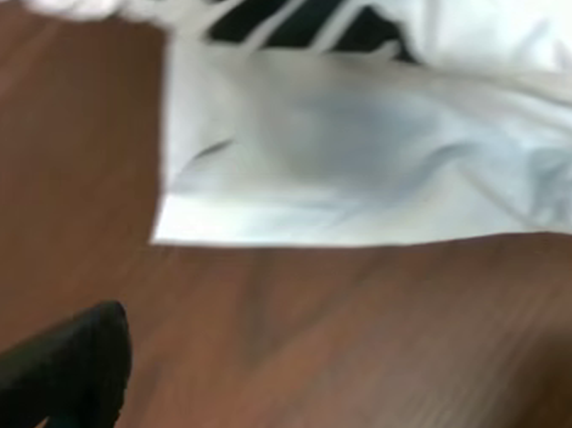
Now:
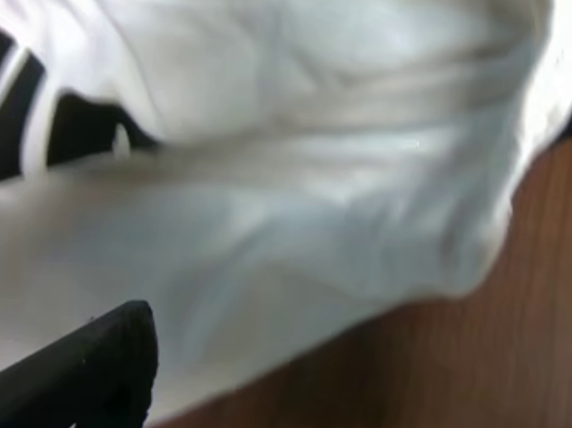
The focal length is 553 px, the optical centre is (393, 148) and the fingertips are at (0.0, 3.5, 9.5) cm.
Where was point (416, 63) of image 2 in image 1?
out of view
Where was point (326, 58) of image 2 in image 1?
out of view
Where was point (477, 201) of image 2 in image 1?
out of view
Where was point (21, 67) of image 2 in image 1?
out of view
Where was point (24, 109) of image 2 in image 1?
[332, 6]
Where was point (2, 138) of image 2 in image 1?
[308, 20]
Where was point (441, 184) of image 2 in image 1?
out of view
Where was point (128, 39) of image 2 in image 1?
out of view
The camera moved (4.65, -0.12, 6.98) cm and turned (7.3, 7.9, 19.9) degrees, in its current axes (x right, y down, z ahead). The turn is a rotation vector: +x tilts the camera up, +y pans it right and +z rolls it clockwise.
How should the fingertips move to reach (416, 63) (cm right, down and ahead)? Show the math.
In image 1: out of view, so can't triangulate
Estimated depth ≈ 14.8 cm
Right of the camera = (x − centre x) × depth / focal length = (416 − 393) × 14.8 / 553 = 0.6 cm
Down from the camera = (y − centre y) × depth / focal length = (63 − 148) × 14.8 / 553 = -2.3 cm
From the fingertips = (right, down, depth) − fingertips = (0.6, -2.3, 14.8) − (0.0, 3.5, 9.5) = (0.6, -5.8, 5.3) cm
Would the fingertips close on that exact spot? no
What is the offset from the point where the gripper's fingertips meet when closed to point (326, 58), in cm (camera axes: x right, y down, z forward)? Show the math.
In image 1: out of view, so can't triangulate
Estimated depth ≈ 15.0 cm
Right of the camera = (x − centre x) × depth / focal length = (326 − 393) × 15.0 / 553 = -1.8 cm
Down from the camera = (y − centre y) × depth / focal length = (58 − 148) × 15.0 / 553 = -2.4 cm
From the fingertips = (right, down, depth) − fingertips = (-1.8, -2.4, 15.0) − (0.0, 3.5, 9.5) = (-1.8, -5.9, 5.5) cm
Would the fingertips close on that exact spot? no
